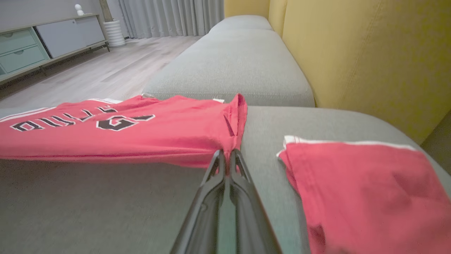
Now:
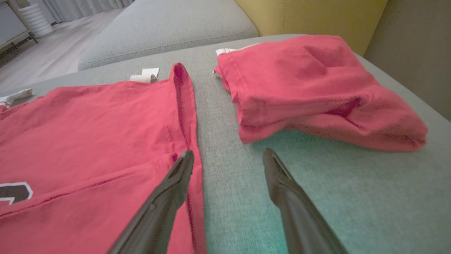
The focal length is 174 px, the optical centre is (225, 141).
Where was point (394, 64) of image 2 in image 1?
out of view
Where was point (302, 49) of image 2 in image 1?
[389, 175]
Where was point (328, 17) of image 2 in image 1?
[394, 100]
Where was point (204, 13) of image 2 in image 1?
[264, 69]
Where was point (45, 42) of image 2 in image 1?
[116, 52]
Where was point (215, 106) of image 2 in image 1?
[277, 201]
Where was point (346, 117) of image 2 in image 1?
out of view
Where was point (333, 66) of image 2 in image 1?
[417, 195]
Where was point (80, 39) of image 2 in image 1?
[144, 56]
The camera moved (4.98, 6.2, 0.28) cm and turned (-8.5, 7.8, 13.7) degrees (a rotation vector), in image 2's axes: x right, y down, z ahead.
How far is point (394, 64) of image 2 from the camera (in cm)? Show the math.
Same point in image 1: out of view, so can't triangulate
Estimated depth ≈ 44.4 cm
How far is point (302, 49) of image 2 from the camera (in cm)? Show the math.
Same point in image 1: (389, 175)
Lens distortion: too large to triangulate
Estimated depth ≈ 16.3 cm
